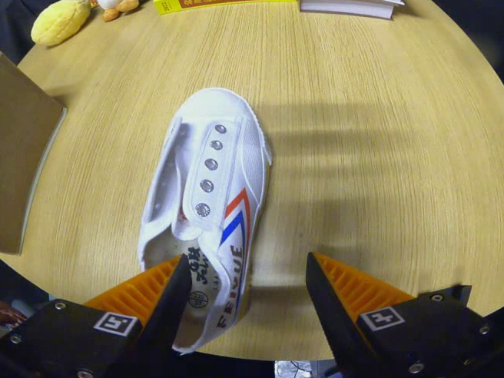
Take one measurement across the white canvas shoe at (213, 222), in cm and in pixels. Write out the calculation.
Physical size ~ 7.8 cm
Opposite edges: (144, 209), (255, 230)
Size in the image = sqrt((255 - 144)**2 + (230 - 209)**2) = 113 px
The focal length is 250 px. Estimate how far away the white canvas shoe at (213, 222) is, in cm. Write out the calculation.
Distance from the camera = focal length * physical size / size in the image = 250 * 7.8 / 113 = 17.3 cm
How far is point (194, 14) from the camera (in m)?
0.361
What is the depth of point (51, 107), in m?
0.276
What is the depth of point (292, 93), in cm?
25.3
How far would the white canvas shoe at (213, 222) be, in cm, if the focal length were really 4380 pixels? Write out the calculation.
Distance from the camera = focal length * physical size / size in the image = 4380 * 7.8 / 113 = 302.3 cm
